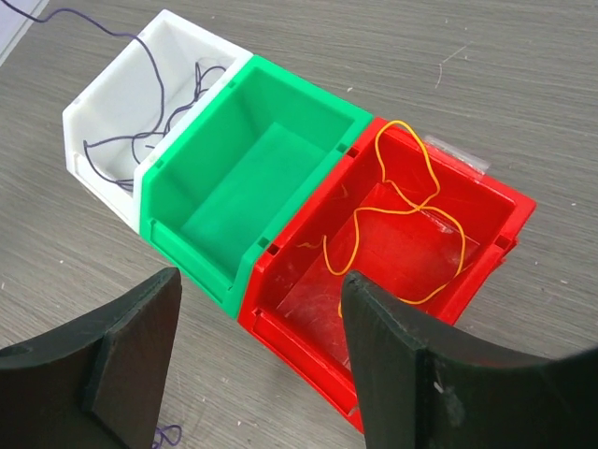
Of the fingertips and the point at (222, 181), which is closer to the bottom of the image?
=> the fingertips
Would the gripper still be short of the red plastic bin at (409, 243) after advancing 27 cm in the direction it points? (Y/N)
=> N
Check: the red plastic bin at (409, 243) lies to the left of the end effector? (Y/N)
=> N
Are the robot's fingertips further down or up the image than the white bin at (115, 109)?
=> down
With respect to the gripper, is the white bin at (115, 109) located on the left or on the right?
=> left
